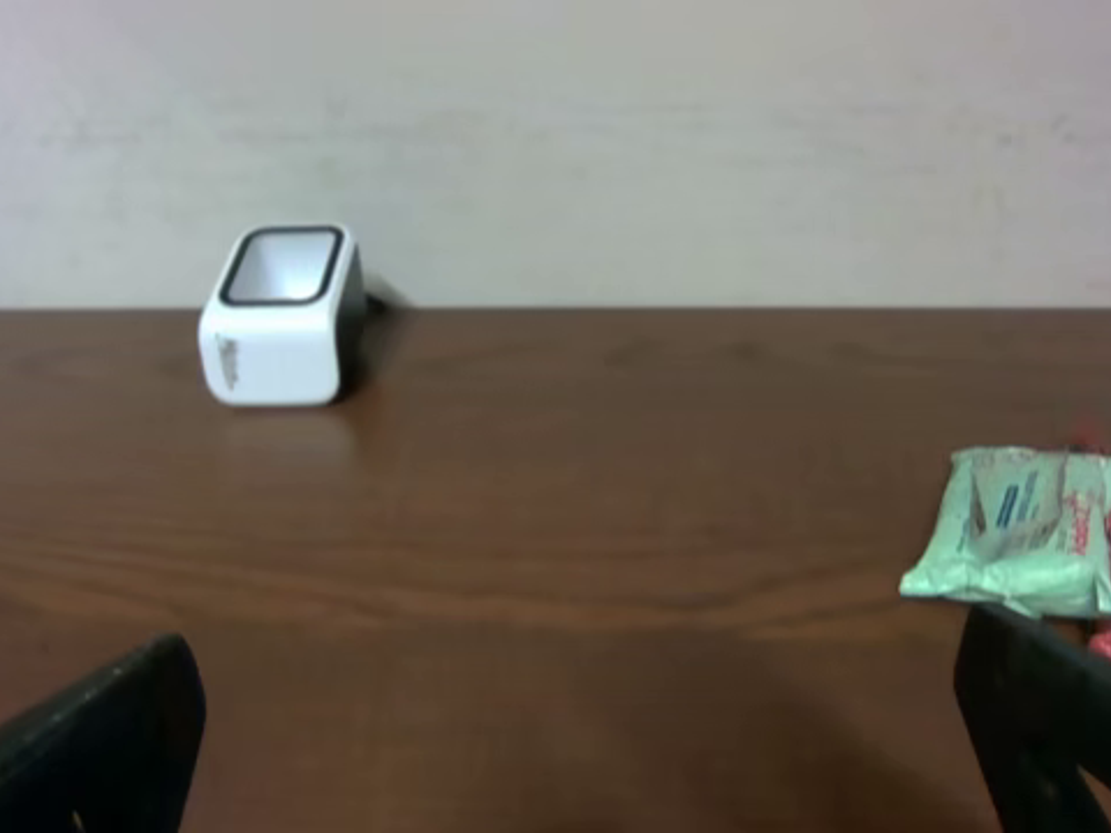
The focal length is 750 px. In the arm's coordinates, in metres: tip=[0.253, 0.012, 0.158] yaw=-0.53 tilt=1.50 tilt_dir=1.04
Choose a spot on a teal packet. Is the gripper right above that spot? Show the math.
Teal packet: at (1017, 547)
Spot straight below the gripper: below the picture
Error right in the picture ≈ 0.189 m
Error up in the picture ≈ 0.185 m
Picture right, in the arm's axes = (cos(yaw), sin(yaw)) = (cos(-0.53), sin(-0.53)) = (0.863, -0.506)
Picture up, in the arm's axes = (-sin(yaw), cos(yaw)) = (0.506, 0.863)
Move = error right × picture right + error up × picture up = 0.189 × (0.863, -0.506) + 0.185 × (0.506, 0.863) = (0.257, 0.064) m
Goal = tip + move = (0.253, 0.012) + (0.257, 0.064) = (0.510, 0.076) m
Distance to move = √(0.257² + 0.064²) = 0.265 m
Lined up (within 0.02 m)? 0.265 ≥ 0.02, so no
